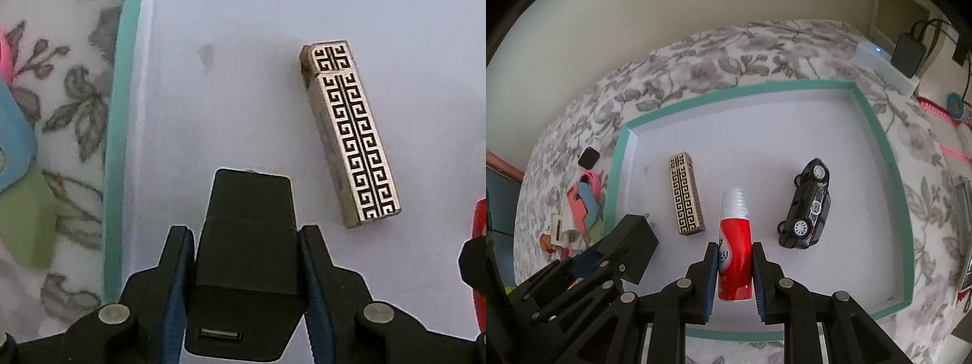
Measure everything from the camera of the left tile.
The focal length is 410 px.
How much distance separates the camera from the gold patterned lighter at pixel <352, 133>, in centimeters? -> approximately 15.8 centimeters
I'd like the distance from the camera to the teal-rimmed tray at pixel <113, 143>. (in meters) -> approximately 0.137 meters
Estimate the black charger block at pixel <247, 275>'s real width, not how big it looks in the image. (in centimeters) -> approximately 2.7 centimeters
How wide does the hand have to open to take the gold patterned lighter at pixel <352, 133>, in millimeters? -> approximately 23 millimeters
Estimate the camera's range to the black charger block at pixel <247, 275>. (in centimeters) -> approximately 9.5 centimeters
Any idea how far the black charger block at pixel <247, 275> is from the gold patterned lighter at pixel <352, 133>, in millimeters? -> approximately 84 millimeters
